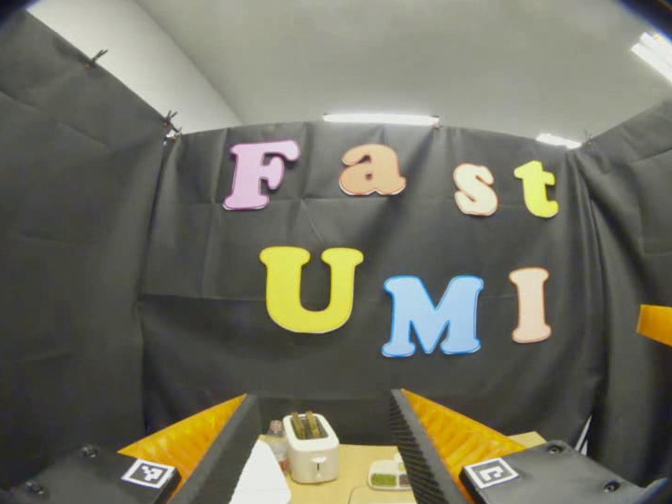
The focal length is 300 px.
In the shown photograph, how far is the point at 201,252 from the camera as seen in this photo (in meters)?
1.10

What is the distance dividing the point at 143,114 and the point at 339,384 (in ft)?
5.15

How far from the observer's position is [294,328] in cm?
100.6

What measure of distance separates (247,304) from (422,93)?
8.918 ft

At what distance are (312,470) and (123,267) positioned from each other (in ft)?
3.44

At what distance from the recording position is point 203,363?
3.183 ft

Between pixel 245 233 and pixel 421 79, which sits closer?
pixel 245 233

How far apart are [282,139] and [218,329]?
945 millimetres

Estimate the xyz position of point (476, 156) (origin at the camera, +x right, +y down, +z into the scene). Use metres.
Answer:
(0.592, -0.466, 1.104)

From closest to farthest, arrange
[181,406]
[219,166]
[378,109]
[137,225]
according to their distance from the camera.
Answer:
1. [181,406]
2. [137,225]
3. [219,166]
4. [378,109]

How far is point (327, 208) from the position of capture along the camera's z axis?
3.656 feet

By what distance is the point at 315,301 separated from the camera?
1.04 m

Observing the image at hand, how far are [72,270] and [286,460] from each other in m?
0.95

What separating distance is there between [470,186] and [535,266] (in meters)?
0.44

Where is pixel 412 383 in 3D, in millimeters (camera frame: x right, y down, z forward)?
(275, 523, 938)

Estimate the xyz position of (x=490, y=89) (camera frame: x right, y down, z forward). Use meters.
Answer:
(1.443, -1.749, 2.113)

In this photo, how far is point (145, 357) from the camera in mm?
967

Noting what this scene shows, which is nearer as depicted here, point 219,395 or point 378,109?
point 219,395

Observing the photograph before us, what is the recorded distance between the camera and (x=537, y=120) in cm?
228.8

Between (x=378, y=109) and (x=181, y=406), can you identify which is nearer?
(x=181, y=406)

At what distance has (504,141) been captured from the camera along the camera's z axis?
1.11 metres

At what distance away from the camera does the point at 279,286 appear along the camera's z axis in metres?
1.04

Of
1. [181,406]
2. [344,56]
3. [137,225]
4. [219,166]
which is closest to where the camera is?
[181,406]
